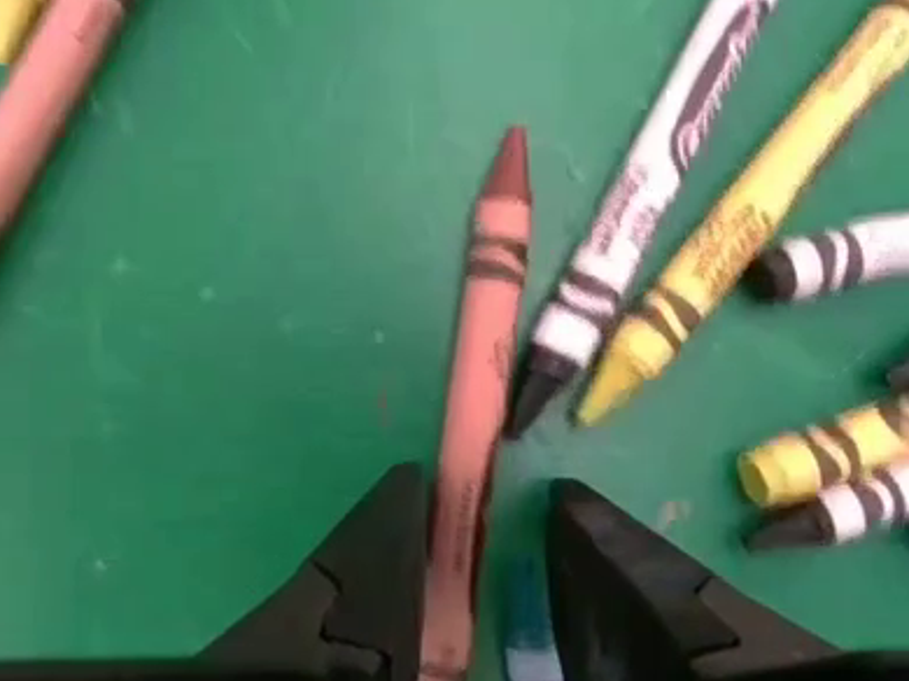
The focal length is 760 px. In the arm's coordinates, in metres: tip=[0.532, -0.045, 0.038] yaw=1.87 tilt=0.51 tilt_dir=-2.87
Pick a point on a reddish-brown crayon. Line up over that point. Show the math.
Reddish-brown crayon: at (467, 404)
Going straight down, the gripper lands at: (489, 510)
Offset right in the picture ≈ -0.003 m
Offset up in the picture ≈ 0.014 m
Picture right, in the arm's axes = (cos(yaw), sin(yaw)) = (cos(1.87), sin(1.87)) = (-0.295, 0.956)
Picture up, in the arm's axes = (-sin(yaw), cos(yaw)) = (-0.956, -0.295)
Move = offset right × picture right + offset up × picture up = -0.003 × (-0.295, 0.956) + 0.014 × (-0.956, -0.295) = (-0.012, -0.007) m
Goal = tip + move = (0.532, -0.045) + (-0.012, -0.007) = (0.520, -0.052) m
Distance to move = √((-0.012)² + (-0.007)²) = 0.014 m
Already lined up (within 0.02 m)? 0.014 < 0.02, so yes
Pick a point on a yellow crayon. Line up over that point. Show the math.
Yellow crayon: at (779, 183)
Going straight down, the gripper lands at: (489, 510)
Offset right in the picture ≈ 0.043 m
Offset up in the picture ≈ 0.047 m
Picture right, in the arm's axes = (cos(yaw), sin(yaw)) = (cos(1.87), sin(1.87)) = (-0.295, 0.956)
Picture up, in the arm's axes = (-sin(yaw), cos(yaw)) = (-0.956, -0.295)
Move = offset right × picture right + offset up × picture up = 0.043 × (-0.295, 0.956) + 0.047 × (-0.956, -0.295) = (-0.058, 0.027) m
Goal = tip + move = (0.532, -0.045) + (-0.058, 0.027) = (0.474, -0.018) m
Distance to move = √((-0.058)² + 0.027²) = 0.064 m
Already lined up (within 0.02 m)? 0.064 ≥ 0.02, so no
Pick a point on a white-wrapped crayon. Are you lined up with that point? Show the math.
White-wrapped crayon: at (639, 194)
Going straight down, the gripper lands at: (489, 510)
Offset right in the picture ≈ 0.022 m
Offset up in the picture ≈ 0.044 m
Picture right, in the arm's axes = (cos(yaw), sin(yaw)) = (cos(1.87), sin(1.87)) = (-0.295, 0.956)
Picture up, in the arm's axes = (-sin(yaw), cos(yaw)) = (-0.956, -0.295)
Move = offset right × picture right + offset up × picture up = 0.022 × (-0.295, 0.956) + 0.044 × (-0.956, -0.295) = (-0.049, 0.008) m
Goal = tip + move = (0.532, -0.045) + (-0.049, 0.008) = (0.483, -0.037) m
Distance to move = √((-0.049)² + 0.008²) = 0.050 m
Lined up (within 0.02 m)? 0.050 ≥ 0.02, so no
